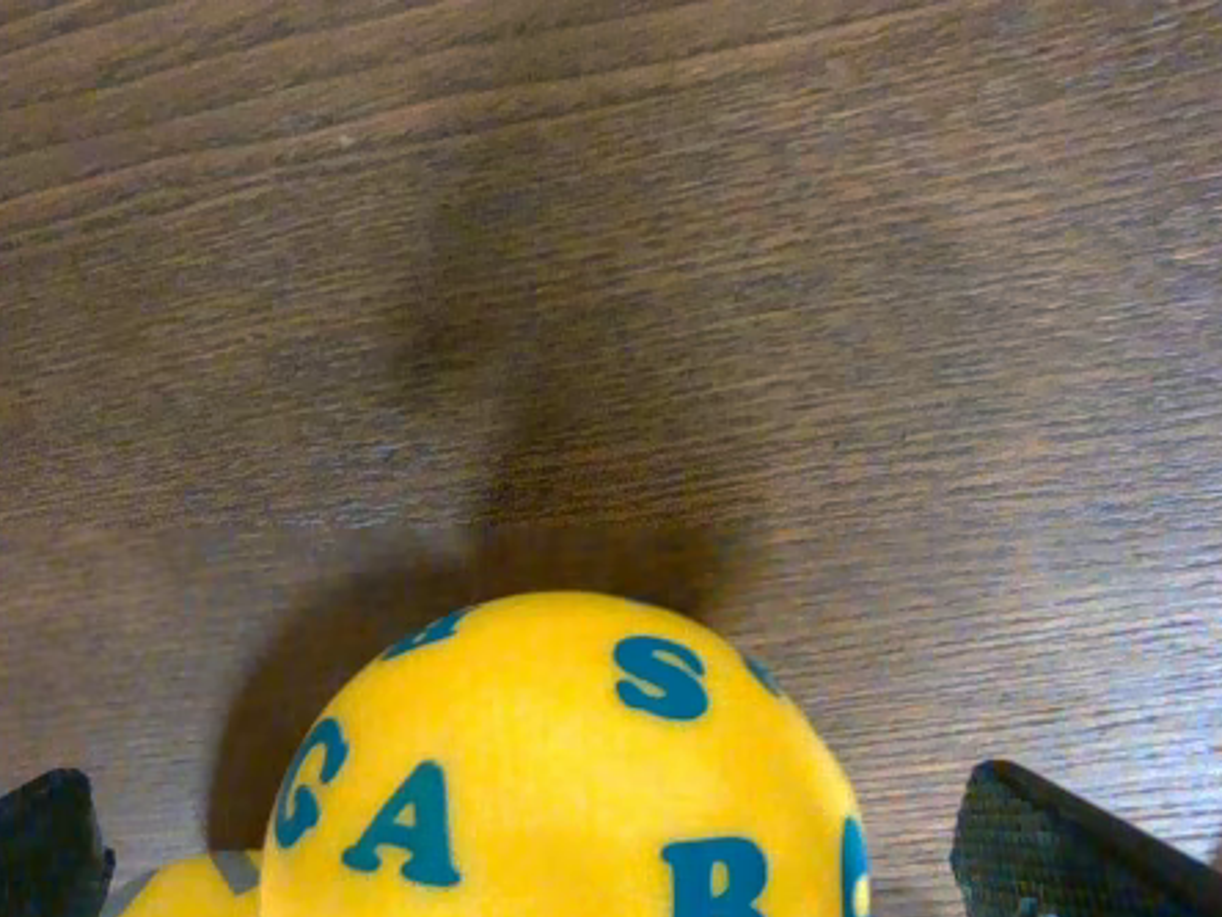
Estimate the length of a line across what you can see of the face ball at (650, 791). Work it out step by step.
Real size ~ 5.9 cm
Edges: (282, 791), (851, 791)
Apparent size = 851 - 282 = 569 px
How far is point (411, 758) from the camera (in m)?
0.08
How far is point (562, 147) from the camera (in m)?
0.12
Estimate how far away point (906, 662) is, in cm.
12.4
